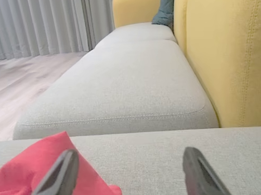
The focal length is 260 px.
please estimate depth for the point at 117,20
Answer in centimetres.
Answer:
290.2
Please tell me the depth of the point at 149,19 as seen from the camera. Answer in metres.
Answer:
2.785
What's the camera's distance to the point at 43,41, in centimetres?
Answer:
396.2
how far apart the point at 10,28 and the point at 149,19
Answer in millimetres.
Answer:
2276
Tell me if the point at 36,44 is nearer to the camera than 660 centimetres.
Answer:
Yep
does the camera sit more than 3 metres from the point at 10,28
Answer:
Yep
